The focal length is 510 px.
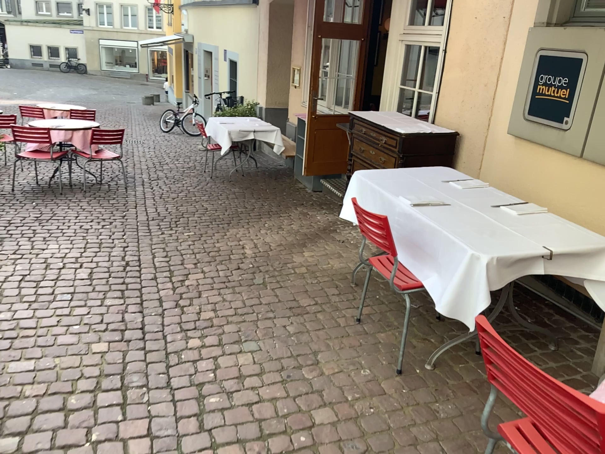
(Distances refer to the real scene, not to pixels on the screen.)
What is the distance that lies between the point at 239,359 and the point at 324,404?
0.53m

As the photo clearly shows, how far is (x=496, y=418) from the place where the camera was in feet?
7.26

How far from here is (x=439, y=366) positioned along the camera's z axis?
2455mm

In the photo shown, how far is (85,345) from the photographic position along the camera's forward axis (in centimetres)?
258

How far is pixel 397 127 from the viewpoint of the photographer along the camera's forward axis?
4242mm

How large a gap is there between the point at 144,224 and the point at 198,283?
155cm

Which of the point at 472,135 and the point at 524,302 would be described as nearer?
the point at 524,302

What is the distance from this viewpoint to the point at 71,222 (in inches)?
185

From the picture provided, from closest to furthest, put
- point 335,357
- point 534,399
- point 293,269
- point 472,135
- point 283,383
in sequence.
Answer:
point 534,399 → point 283,383 → point 335,357 → point 293,269 → point 472,135

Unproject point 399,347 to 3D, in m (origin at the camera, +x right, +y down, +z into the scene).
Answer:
(0.52, 0.61, 2.58)

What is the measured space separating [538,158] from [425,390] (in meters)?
1.85

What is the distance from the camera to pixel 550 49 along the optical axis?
3.12 m

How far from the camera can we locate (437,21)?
4527 mm

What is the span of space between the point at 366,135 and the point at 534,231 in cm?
240

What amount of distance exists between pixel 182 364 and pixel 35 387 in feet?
2.08

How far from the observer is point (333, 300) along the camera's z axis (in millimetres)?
3182

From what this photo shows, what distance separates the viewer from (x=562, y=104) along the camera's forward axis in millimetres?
3049

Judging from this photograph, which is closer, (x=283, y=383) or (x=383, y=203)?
(x=283, y=383)

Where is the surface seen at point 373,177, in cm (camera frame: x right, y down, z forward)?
(49, -32, 326)

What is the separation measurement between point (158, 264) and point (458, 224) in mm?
2245

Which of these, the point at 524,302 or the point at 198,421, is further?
the point at 524,302

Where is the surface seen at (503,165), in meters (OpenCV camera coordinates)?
(1.49, -0.45, 3.66)

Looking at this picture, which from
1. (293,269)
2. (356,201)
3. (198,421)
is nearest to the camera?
(198,421)
